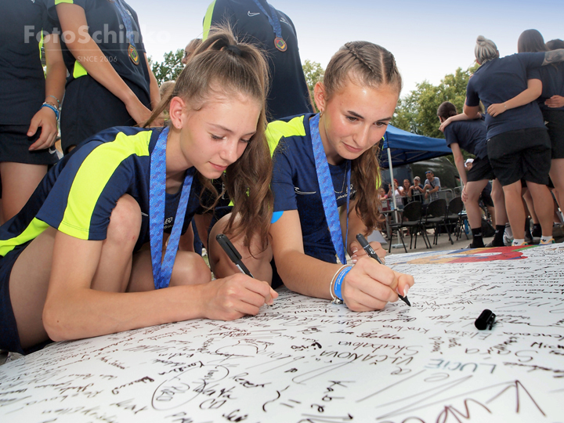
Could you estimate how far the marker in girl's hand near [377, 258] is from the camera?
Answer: Measured from the camera, the marker in girl's hand near [377, 258] is 44.3 in away.
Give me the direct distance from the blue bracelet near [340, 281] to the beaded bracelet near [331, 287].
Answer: The straight-line distance between the blue bracelet near [340, 281] and the beaded bracelet near [331, 287] is 1.5 in.
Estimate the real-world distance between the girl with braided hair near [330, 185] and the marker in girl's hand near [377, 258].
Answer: Between the girl with braided hair near [330, 185] and the marker in girl's hand near [377, 258], the distance is 10.0 in.
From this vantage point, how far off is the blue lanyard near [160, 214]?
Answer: From the lens, the blue lanyard near [160, 214] is about 46.5 in away.
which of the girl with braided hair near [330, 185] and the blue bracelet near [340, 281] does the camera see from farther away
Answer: Of the girl with braided hair near [330, 185] and the blue bracelet near [340, 281], the camera is farther from the girl with braided hair.
